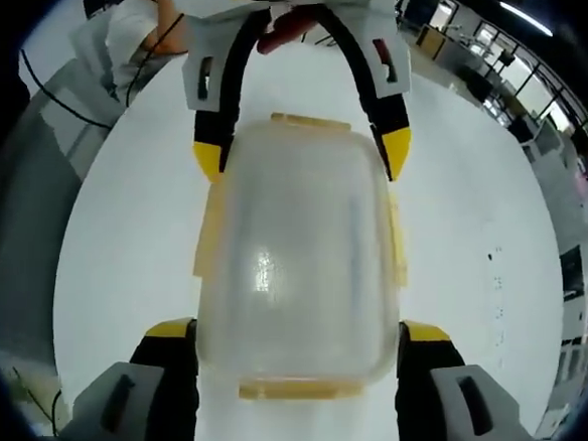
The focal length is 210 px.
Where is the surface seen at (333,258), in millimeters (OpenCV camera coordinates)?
(24, 23, 127)

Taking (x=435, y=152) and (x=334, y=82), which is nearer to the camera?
(x=435, y=152)

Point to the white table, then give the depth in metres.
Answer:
[134, 247], 0.166 metres

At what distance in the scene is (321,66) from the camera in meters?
0.33

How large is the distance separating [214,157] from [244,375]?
5.27 inches

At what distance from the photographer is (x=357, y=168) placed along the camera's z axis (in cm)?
15.1

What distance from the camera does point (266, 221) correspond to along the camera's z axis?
0.442 ft

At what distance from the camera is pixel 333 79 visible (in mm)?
310

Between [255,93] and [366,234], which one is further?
[255,93]

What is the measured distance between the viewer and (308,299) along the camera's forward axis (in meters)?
0.12

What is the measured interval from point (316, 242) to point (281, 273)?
0.03 metres

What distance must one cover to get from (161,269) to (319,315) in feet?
0.47

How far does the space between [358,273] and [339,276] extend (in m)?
0.01

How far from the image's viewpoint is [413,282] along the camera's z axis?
18.1cm

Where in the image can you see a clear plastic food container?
(300, 258)

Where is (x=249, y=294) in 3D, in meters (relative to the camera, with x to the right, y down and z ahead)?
(-0.026, 0.043, 0.117)

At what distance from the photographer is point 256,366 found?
0.10m

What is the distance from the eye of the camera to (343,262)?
127mm

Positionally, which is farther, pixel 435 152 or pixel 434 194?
pixel 435 152
